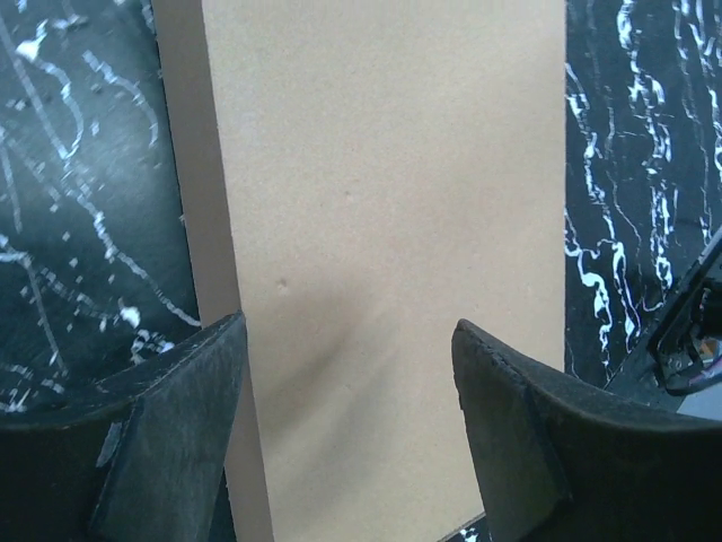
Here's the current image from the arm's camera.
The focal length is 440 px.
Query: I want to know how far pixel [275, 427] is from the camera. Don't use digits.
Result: fifteen centimetres
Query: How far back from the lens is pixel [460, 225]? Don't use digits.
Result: nineteen centimetres
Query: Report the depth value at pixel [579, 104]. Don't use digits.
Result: thirty-three centimetres
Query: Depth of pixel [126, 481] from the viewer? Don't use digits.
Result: seven centimetres
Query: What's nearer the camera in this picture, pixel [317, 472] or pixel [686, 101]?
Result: pixel [317, 472]
